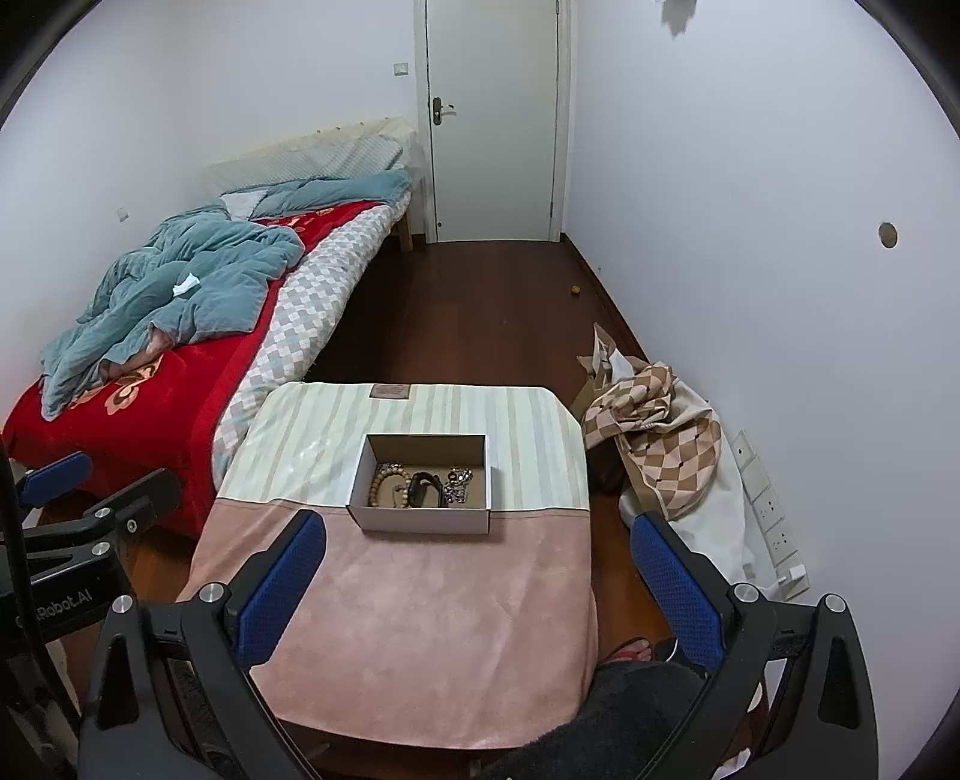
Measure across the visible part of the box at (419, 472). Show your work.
True size ≈ 14.0 cm
Endpoints: (418, 533), (420, 434)
Size in the image = √((420 - 418)² + (533 - 434)²) = 99 px
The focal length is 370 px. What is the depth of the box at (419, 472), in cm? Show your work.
Depth = focal length × true size / size in the image = 370 × 14.0 / 99 = 52.3 cm
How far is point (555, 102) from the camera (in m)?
1.679
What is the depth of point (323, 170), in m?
1.833
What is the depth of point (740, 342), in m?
0.767
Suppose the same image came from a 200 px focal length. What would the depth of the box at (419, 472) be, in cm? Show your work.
Depth = focal length × true size / size in the image = 200 × 14.0 / 99 = 28.3 cm
